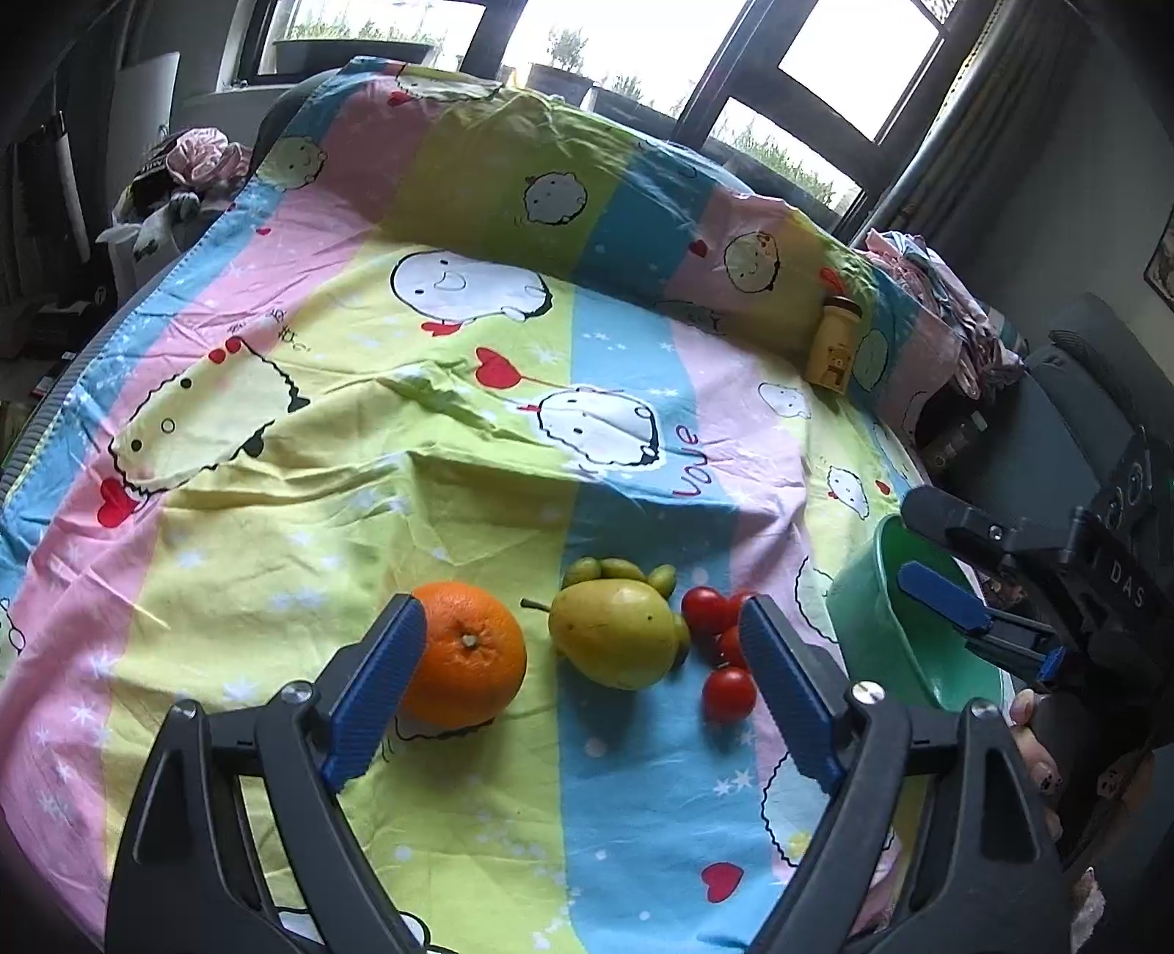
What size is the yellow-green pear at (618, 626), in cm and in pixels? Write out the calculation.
True size ~ 5.3 cm
Edge pixels: (578, 670), (655, 588)
Apparent size = sqrt((655 - 578)**2 + (670 - 588)**2) = 112 px
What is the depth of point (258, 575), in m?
0.168
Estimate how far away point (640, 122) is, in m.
0.934
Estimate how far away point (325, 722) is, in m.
0.062
